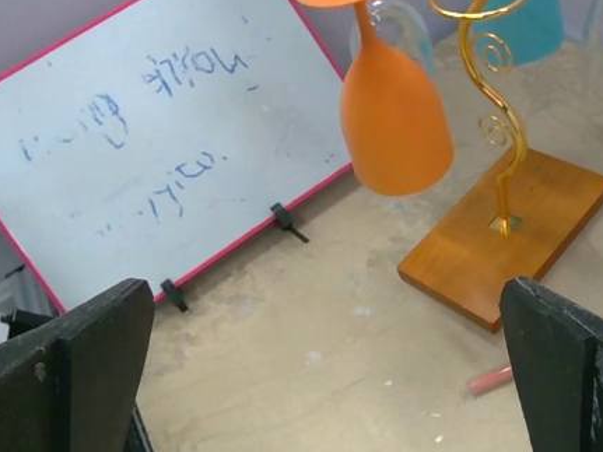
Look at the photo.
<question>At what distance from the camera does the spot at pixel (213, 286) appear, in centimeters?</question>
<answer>71.8</answer>
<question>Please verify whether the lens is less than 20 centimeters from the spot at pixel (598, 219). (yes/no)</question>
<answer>No.</answer>
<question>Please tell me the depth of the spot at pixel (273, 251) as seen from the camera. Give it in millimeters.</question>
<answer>723</answer>
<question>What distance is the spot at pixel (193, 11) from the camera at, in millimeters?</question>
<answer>703</answer>
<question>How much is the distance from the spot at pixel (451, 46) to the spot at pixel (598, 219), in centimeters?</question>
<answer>38.3</answer>
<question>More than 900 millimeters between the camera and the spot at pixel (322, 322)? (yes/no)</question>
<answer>No.</answer>
